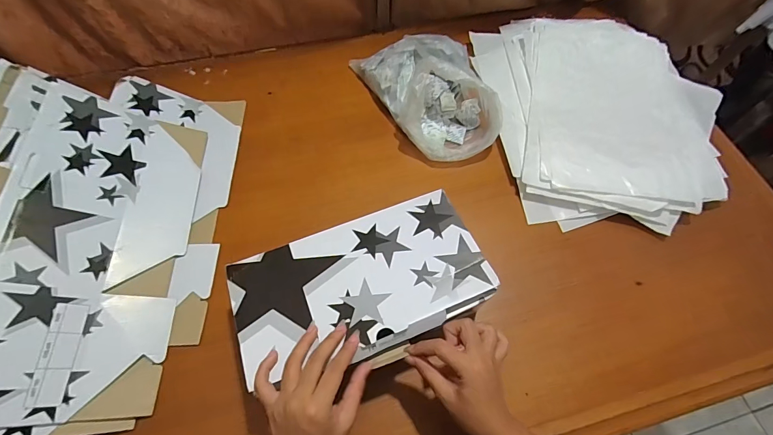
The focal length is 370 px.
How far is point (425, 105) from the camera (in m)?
0.581
